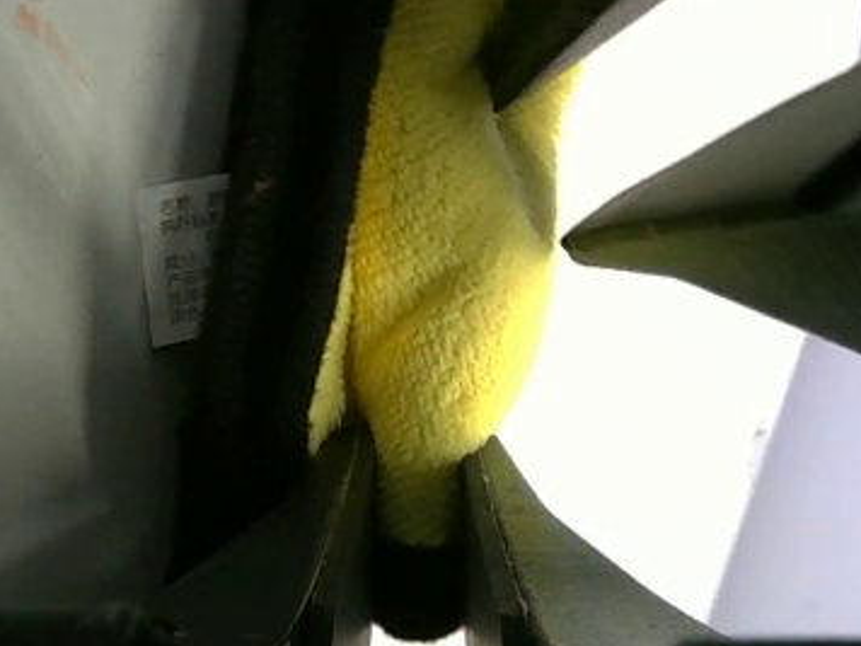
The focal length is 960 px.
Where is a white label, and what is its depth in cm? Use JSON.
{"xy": [177, 216], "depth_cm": 11.8}
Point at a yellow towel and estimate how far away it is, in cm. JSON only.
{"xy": [446, 281], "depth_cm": 12.5}
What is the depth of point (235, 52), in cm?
12.0
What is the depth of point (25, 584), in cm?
11.0
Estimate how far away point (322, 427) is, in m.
0.128
